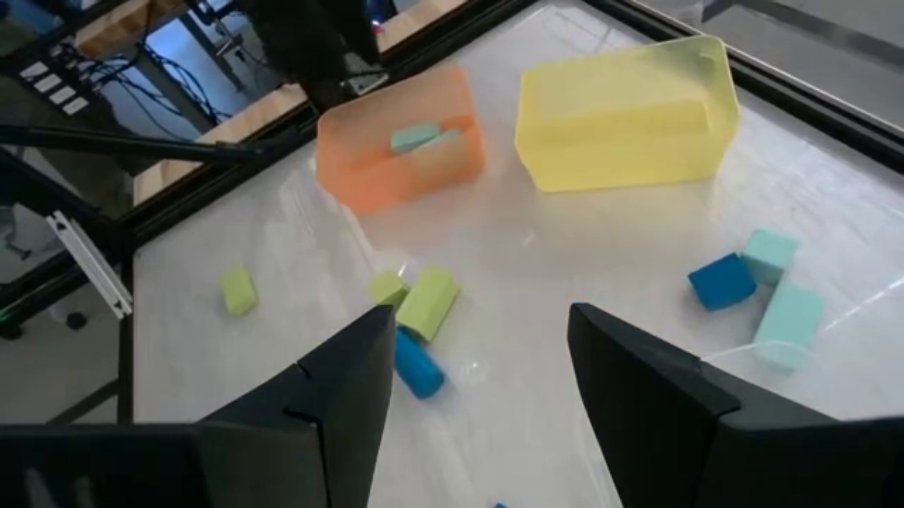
To drag the yellow-green block seen at (x=434, y=291) away from the light teal block seen at (x=770, y=249), should I pull it rightward in the picture? Format: JSON
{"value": "no"}

If the image were spun a whole turn in its own plane, would the light teal block seen at (x=770, y=249) lie to the right or left of the yellow-green block seen at (x=434, y=291)? Format: JSON
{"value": "right"}

Suppose the planner mirrors the frame horizontally. Which side, right or left, holds the yellow bin seen at (x=629, y=113)? Format: JSON
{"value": "left"}

Should the operator aim the camera further left or right to frame the dark blue block seen at (x=723, y=282) in the middle? Format: JSON
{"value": "right"}

